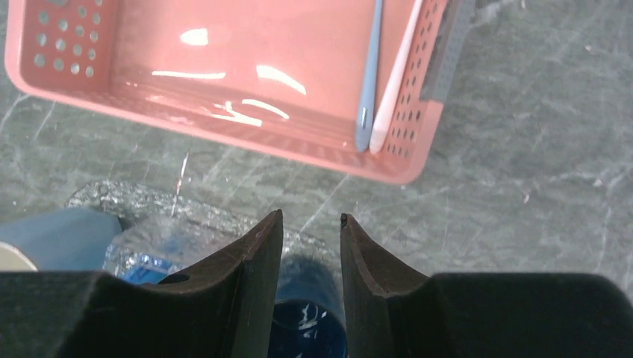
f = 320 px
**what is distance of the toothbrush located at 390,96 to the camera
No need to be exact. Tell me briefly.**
Looks like 30 centimetres.

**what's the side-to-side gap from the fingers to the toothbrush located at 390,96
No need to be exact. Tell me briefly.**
Estimate: 7 centimetres to the right.

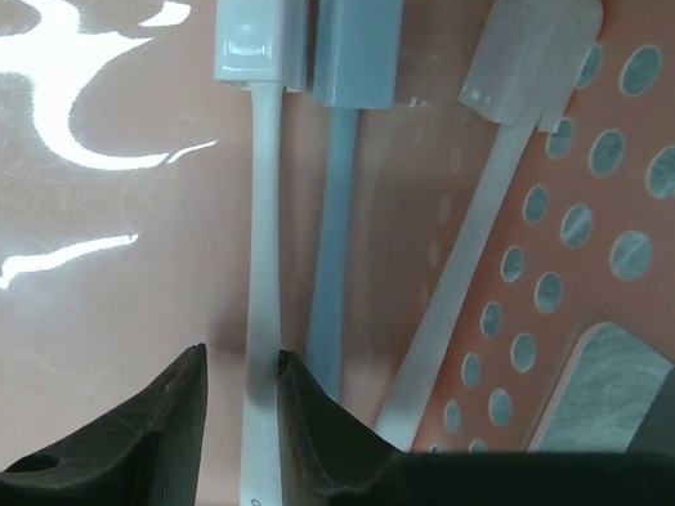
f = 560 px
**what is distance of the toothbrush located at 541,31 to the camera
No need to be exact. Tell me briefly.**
Looks like 11 centimetres.

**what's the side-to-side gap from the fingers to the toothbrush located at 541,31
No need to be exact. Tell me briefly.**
Estimate: 6 centimetres to the right.

